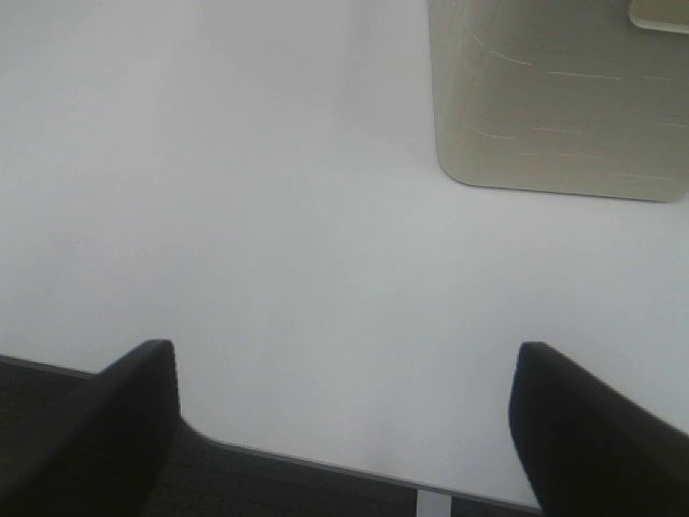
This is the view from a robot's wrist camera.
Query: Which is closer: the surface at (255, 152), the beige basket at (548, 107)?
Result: the beige basket at (548, 107)
